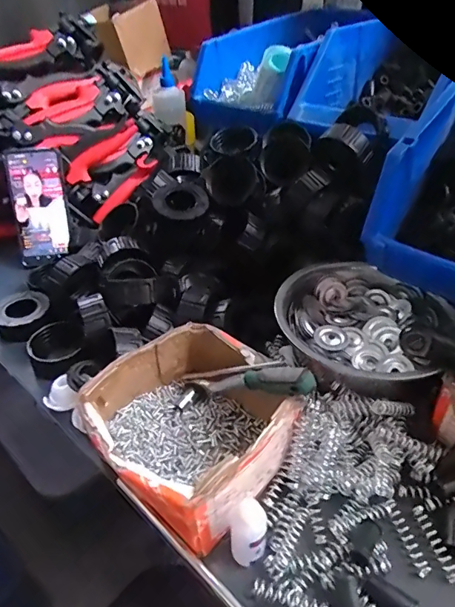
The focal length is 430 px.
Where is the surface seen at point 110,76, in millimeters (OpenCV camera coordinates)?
(-197, -382, 724)

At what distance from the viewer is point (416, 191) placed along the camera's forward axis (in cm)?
48.8

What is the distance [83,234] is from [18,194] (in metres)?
0.124

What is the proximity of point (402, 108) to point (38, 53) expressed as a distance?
1.970 feet

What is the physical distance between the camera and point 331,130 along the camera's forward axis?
51.8cm

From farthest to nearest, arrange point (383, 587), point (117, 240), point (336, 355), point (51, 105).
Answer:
point (51, 105) > point (117, 240) > point (336, 355) > point (383, 587)

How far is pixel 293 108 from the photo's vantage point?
626mm

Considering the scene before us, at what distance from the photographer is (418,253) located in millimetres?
431

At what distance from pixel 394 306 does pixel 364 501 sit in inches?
9.03

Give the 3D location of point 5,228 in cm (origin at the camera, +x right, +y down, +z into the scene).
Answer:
(-36.3, -12.3, 70.1)

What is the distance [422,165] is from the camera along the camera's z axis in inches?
18.69

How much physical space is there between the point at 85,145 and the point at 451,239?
53.9 cm

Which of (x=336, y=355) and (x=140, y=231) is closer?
(x=336, y=355)

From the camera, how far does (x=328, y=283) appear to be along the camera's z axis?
51.1 cm

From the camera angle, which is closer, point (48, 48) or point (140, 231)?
point (140, 231)

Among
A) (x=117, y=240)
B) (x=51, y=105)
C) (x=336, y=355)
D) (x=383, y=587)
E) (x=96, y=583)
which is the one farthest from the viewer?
(x=96, y=583)

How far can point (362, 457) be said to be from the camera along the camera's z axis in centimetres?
37.5

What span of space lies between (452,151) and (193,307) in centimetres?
33.3

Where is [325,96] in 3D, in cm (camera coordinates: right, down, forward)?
(15.2, -31.9, 66.3)

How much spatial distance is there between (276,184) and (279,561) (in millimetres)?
438

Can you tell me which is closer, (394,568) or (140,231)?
(394,568)

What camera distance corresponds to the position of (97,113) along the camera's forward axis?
0.715m

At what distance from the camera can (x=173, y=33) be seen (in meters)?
1.019
